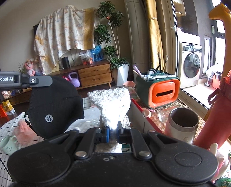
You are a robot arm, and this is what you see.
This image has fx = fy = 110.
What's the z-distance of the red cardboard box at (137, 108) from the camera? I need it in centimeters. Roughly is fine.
Approximately 35 centimeters.
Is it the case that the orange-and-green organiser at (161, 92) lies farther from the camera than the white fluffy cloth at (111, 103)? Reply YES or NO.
YES.
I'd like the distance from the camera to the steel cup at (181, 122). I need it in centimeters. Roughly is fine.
Looks like 27 centimeters.
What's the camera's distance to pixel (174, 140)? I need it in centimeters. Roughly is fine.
Estimated at 7 centimeters.
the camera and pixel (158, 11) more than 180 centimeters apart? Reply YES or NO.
NO.
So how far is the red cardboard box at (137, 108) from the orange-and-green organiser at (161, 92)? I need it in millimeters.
169 millimeters or so.
